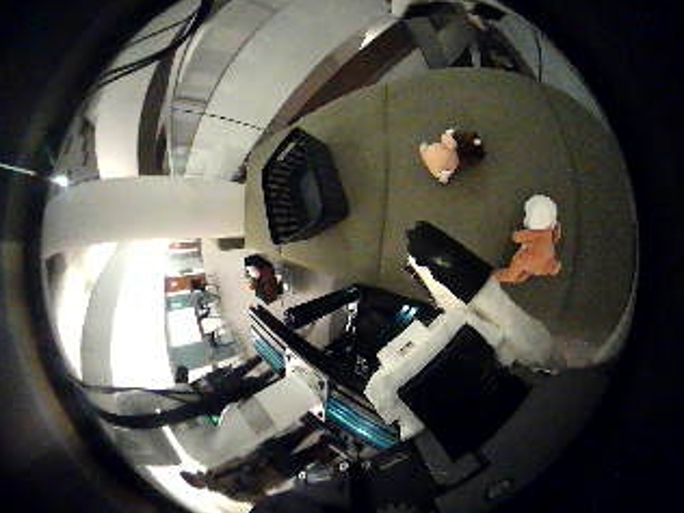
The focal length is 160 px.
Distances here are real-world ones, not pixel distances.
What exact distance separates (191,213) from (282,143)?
39.63 inches

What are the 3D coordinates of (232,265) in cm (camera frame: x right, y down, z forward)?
(-237.6, 20.1, 313.4)

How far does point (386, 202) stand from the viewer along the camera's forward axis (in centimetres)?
46.1

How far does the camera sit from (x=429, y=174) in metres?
0.37

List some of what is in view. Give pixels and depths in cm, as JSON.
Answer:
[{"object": "black container", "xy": [304, 187], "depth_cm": 66.9}]

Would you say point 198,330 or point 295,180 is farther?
point 198,330

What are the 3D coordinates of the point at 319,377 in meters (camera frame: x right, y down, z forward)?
(-0.047, 0.257, 0.295)

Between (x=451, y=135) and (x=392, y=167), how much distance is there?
0.20 metres

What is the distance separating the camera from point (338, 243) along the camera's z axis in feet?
1.92

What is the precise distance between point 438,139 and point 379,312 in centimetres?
61.8

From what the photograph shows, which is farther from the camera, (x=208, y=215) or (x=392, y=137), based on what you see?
(x=208, y=215)

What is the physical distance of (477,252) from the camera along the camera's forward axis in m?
0.32

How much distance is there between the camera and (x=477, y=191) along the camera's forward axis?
0.30 metres

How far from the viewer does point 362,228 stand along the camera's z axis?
1.699 feet

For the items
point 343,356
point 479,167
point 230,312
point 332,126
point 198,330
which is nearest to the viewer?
point 479,167

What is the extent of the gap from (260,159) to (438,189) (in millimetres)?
1105

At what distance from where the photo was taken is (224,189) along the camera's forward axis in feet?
3.77

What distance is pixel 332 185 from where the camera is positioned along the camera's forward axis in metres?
0.48
